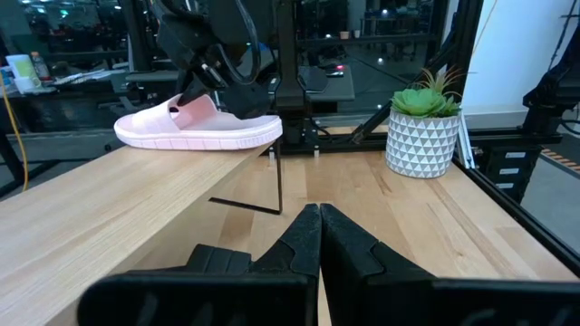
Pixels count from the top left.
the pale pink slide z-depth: 39.6 centimetres.
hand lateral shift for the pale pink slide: 19.6 centimetres to the left.
